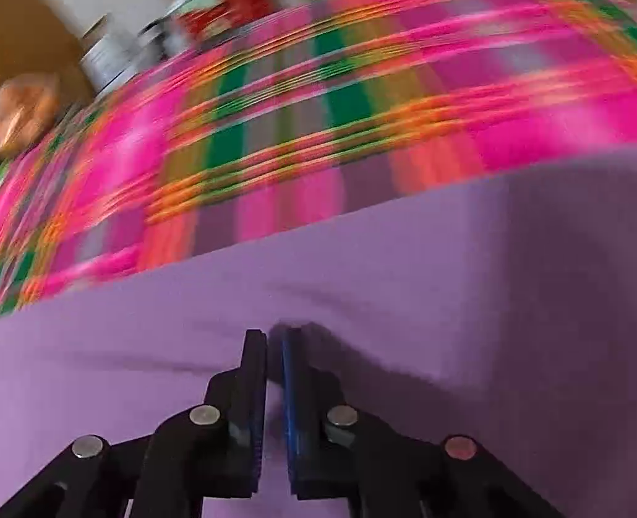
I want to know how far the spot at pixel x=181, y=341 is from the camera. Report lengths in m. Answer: 0.124
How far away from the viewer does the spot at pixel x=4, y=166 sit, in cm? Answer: 77.0
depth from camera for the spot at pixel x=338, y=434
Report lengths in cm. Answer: 6.9
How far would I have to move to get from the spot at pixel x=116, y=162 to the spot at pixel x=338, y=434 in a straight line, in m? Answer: 0.250
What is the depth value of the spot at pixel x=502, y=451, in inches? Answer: 2.9
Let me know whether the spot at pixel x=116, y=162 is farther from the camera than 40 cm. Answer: no
